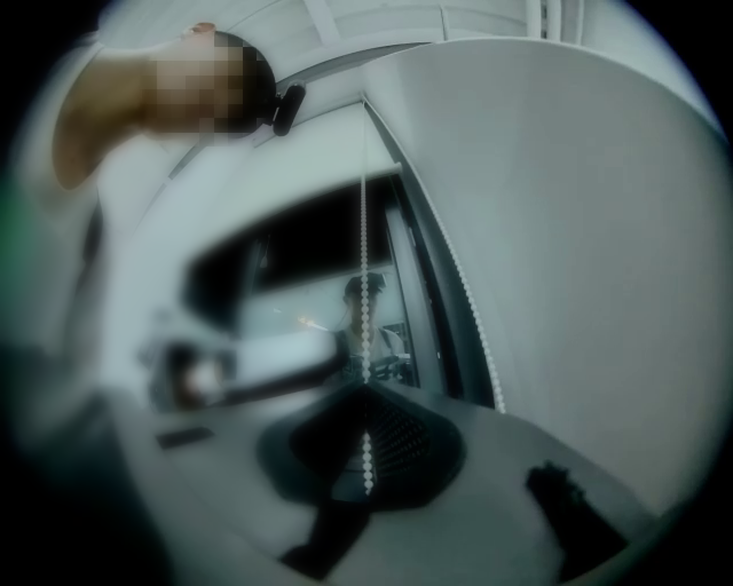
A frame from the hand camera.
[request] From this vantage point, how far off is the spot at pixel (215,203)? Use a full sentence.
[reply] Relative to the camera, the spot at pixel (215,203) sits at a depth of 0.55 m.
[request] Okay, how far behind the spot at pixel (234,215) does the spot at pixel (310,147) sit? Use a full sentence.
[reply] In this image, the spot at pixel (310,147) is behind the spot at pixel (234,215) by roughly 0.07 m.
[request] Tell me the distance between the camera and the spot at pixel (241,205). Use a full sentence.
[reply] The estimated depth of the spot at pixel (241,205) from the camera is 0.44 m.
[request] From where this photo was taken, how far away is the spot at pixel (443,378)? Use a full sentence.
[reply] From the viewpoint of this photo, the spot at pixel (443,378) is 0.21 m away.
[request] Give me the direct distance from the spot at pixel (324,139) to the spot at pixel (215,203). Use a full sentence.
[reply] The distance of the spot at pixel (324,139) from the spot at pixel (215,203) is about 0.53 m.
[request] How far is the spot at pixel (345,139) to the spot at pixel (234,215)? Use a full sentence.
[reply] The spot at pixel (345,139) and the spot at pixel (234,215) sit about 0.43 m from each other.
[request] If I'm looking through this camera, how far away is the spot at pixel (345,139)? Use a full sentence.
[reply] The estimated depth of the spot at pixel (345,139) from the camera is 0.45 m.
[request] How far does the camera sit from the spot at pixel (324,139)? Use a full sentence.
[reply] The camera is separated from the spot at pixel (324,139) by 0.50 m.
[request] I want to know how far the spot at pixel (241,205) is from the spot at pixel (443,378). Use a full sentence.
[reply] distance from the spot at pixel (241,205) to the spot at pixel (443,378) is roughly 0.68 m
